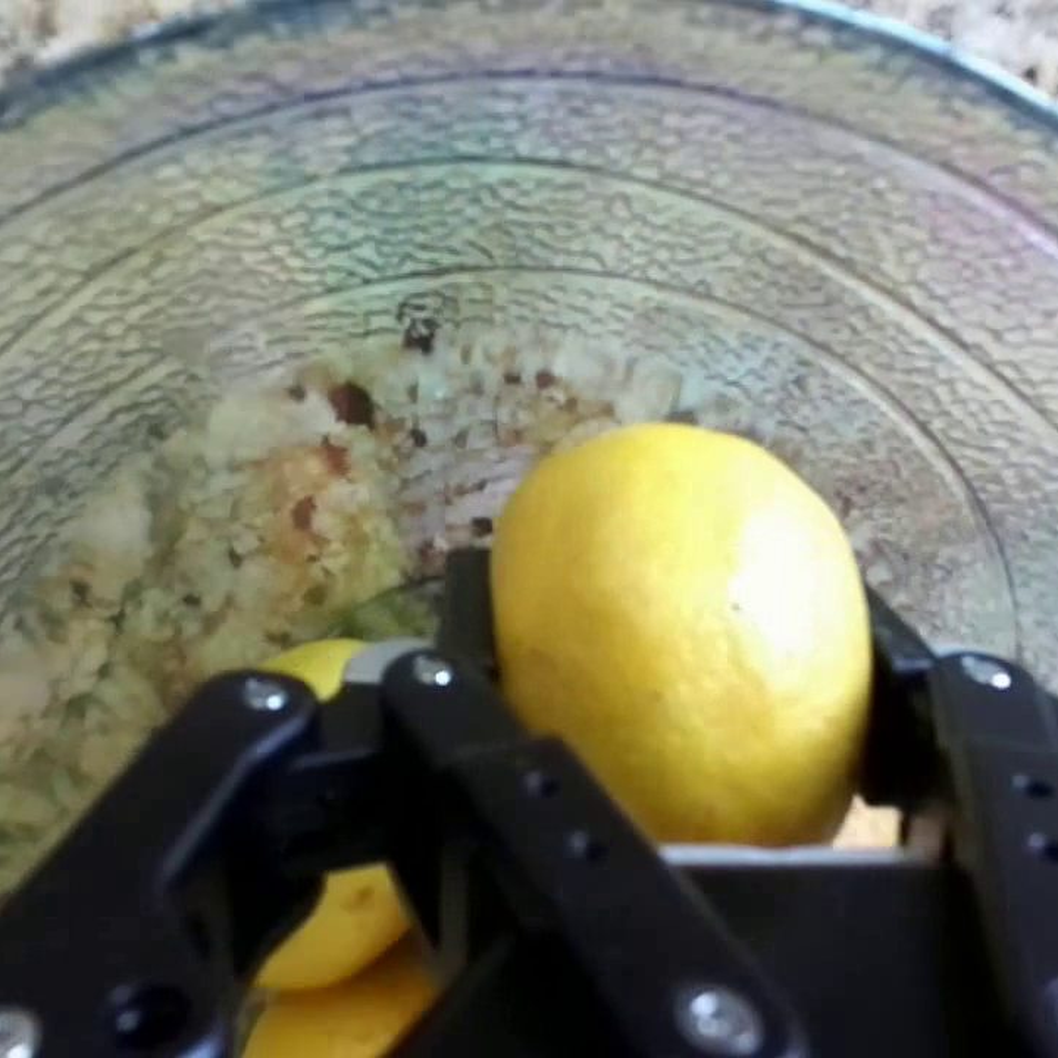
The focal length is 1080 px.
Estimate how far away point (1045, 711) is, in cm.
11.8
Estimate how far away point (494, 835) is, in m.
0.09
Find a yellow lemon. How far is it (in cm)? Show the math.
Location: (681, 632)
Endpoints: (495, 634), (870, 634)
Apparent span = 870 − 495 = 375 px
True span ≈ 4.8 cm
Depth = focal length × true span ÷ apparent span = 1080 × 4.8 ÷ 375 = 13.8 cm
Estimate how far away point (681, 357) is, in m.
0.24
